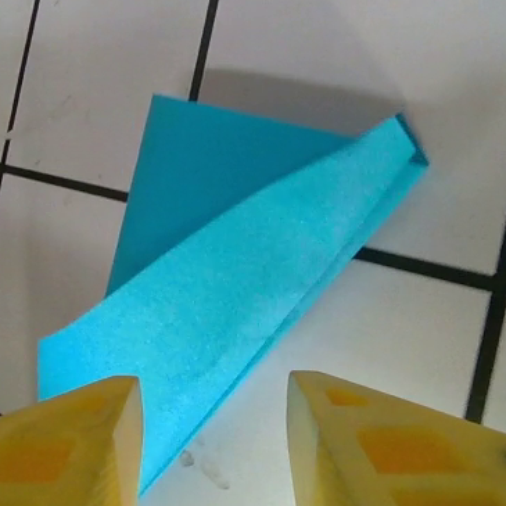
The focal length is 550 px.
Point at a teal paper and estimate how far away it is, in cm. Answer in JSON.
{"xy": [251, 210], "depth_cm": 14.5}
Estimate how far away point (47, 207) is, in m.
0.221
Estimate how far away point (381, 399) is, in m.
0.077
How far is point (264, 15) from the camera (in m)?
0.170
